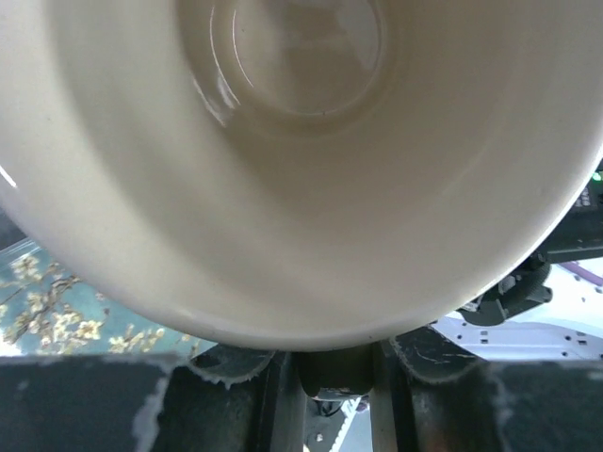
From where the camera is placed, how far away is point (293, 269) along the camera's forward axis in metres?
0.087

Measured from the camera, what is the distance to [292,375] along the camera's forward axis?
0.314ft

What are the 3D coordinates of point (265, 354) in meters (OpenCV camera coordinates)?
(-0.007, 0.024, 0.077)

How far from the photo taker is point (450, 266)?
0.252 feet

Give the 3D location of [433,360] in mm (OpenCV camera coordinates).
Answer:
(23, 24, 69)

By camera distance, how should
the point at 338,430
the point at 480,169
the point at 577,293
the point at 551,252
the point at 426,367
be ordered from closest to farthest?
the point at 426,367 → the point at 480,169 → the point at 551,252 → the point at 577,293 → the point at 338,430

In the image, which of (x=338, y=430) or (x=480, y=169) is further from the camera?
(x=338, y=430)

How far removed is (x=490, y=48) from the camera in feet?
0.305

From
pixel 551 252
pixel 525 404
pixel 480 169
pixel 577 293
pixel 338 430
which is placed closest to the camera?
pixel 525 404

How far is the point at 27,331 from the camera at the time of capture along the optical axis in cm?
30.2

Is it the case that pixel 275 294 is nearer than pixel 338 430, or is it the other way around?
pixel 275 294

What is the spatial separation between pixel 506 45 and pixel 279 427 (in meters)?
0.094

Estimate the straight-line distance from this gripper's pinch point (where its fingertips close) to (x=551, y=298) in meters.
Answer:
0.241

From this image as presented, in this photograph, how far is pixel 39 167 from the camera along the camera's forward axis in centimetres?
6.9

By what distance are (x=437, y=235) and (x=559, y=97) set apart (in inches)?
1.40

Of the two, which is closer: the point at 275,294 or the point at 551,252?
the point at 275,294

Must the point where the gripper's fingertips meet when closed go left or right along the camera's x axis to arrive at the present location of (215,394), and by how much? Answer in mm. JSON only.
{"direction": "left", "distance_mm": 23}

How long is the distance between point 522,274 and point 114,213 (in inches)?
11.70

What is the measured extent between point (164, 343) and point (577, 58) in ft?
1.250

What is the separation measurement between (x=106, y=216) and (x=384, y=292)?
2.08 inches

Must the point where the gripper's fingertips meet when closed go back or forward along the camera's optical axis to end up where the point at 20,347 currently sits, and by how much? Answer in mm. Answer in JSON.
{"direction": "forward", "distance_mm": 148}

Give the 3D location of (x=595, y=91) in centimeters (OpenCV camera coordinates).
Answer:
(5.3, -2.4, 6.8)

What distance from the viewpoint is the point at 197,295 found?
75mm

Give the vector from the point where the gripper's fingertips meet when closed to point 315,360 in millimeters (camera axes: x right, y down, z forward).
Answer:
(-10, 17, -39)

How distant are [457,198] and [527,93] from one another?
26mm

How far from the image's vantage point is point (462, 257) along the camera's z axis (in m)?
0.077

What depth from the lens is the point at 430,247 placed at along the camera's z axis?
0.272ft
